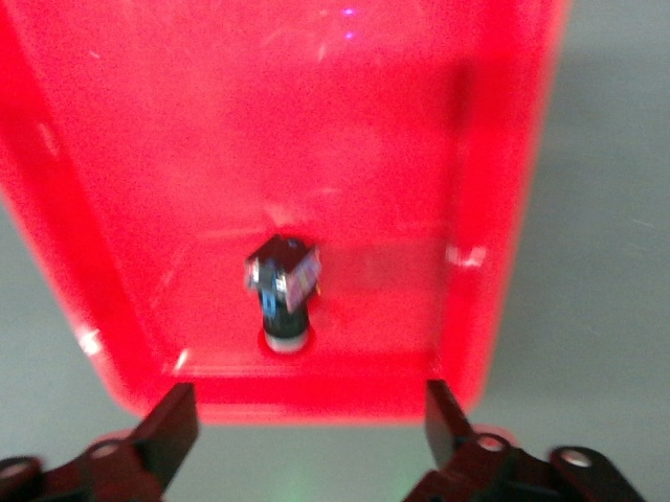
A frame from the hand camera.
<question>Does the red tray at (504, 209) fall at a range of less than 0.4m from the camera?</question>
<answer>yes</answer>
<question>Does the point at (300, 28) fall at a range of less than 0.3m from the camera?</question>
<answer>yes</answer>
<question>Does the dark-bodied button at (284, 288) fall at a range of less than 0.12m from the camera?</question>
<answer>no</answer>
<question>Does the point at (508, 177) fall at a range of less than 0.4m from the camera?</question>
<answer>yes</answer>
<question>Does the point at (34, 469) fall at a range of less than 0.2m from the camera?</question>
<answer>yes</answer>
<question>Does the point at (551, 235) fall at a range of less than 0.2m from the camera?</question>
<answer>no</answer>
